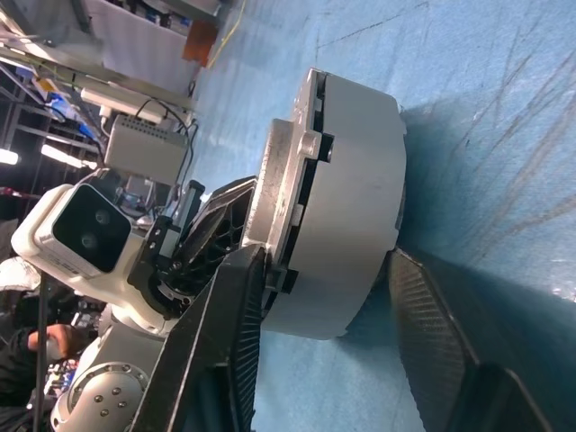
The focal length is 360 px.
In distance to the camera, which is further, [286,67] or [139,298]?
[286,67]

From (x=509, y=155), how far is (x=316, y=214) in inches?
2.02

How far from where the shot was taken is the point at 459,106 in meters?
0.109

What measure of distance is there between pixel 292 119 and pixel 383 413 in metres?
0.095

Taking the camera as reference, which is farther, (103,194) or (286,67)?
(286,67)

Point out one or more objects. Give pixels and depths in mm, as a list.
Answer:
- motor housing [347, 225]: 89 mm

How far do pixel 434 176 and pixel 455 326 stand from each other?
0.060 metres

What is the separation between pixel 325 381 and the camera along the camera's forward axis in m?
0.137

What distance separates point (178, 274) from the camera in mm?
185

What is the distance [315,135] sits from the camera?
9.1cm

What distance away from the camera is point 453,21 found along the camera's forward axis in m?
0.120

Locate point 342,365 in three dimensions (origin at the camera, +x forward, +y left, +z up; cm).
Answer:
(13.0, -2.1, -5.4)

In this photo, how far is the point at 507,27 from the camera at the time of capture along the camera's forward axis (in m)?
0.098

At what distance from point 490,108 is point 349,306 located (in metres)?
0.067

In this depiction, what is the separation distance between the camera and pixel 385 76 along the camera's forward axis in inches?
5.94

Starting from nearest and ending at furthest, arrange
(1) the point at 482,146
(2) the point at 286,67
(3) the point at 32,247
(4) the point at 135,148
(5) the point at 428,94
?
(1) the point at 482,146
(5) the point at 428,94
(3) the point at 32,247
(2) the point at 286,67
(4) the point at 135,148

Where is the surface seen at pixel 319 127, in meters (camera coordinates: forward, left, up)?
(0.099, -0.009, 0.025)

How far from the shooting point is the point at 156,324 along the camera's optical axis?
0.197 metres
